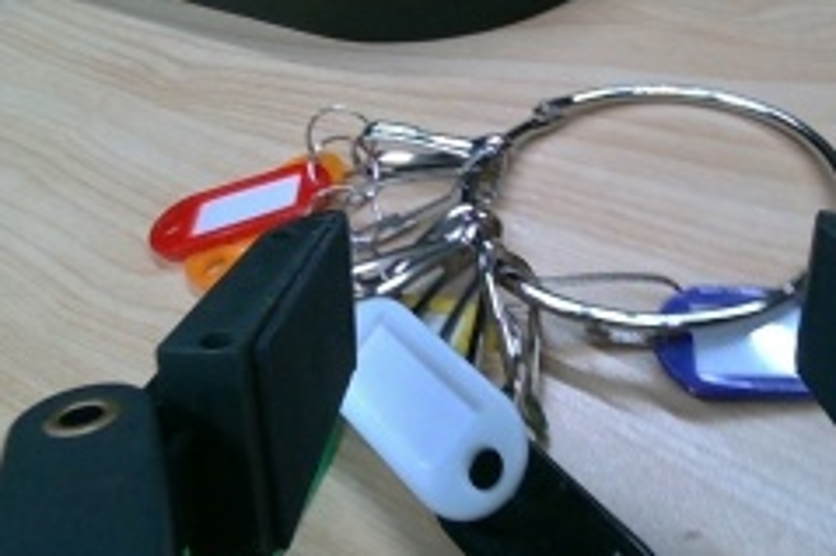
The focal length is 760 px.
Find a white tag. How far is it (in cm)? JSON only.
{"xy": [428, 410], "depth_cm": 12.7}
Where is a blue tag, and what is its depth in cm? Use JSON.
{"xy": [732, 358], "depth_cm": 14.0}
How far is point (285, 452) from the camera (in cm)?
7.3
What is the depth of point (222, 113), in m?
0.22
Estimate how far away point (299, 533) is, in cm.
13.6
